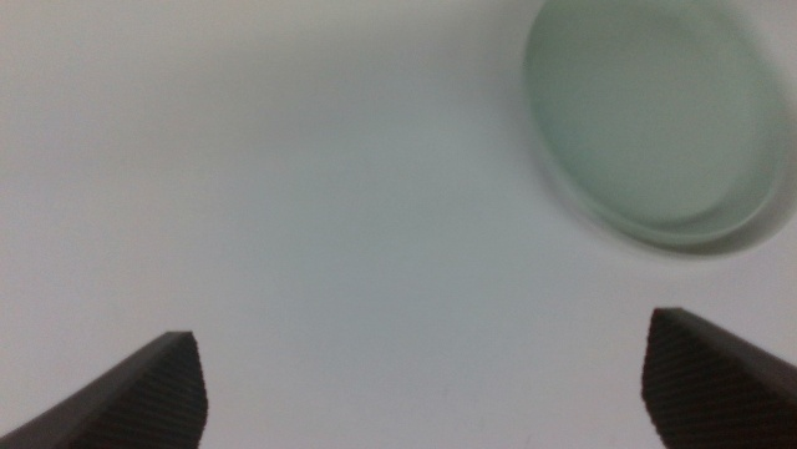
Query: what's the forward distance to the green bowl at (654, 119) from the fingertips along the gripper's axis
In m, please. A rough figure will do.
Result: 0.30 metres.
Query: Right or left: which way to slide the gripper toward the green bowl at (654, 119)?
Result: Right.
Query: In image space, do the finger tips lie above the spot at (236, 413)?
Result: Yes.
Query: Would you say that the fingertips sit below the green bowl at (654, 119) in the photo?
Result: Yes.
